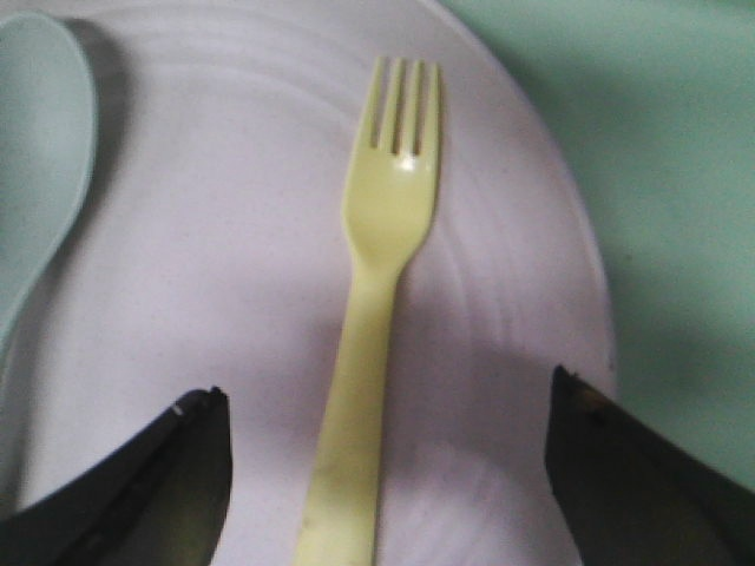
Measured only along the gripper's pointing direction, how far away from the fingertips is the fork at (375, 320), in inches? 1.9in
